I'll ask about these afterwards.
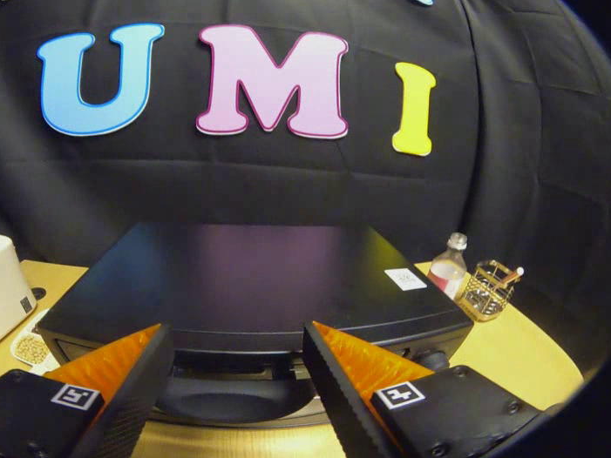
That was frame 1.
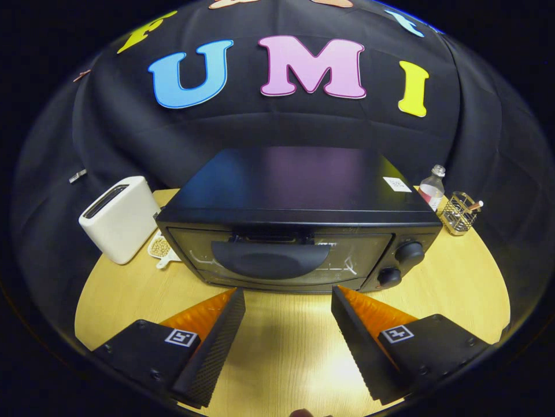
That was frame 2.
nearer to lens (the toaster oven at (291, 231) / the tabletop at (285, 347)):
the toaster oven
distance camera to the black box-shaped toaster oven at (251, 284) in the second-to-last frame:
23.5 cm
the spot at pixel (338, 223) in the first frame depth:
78.3 cm
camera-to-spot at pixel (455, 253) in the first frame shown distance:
40.6 cm
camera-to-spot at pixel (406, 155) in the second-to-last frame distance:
77.7 cm
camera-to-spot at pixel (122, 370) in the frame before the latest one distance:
8.1 cm
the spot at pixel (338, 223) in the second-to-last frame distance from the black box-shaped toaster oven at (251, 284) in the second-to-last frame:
56.8 cm
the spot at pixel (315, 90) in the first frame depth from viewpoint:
62.6 cm
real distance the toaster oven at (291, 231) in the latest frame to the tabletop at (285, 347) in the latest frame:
21.4 cm
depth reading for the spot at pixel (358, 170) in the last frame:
24.6 cm
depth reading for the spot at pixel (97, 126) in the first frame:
49.6 cm
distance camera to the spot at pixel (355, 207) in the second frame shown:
17.7 cm
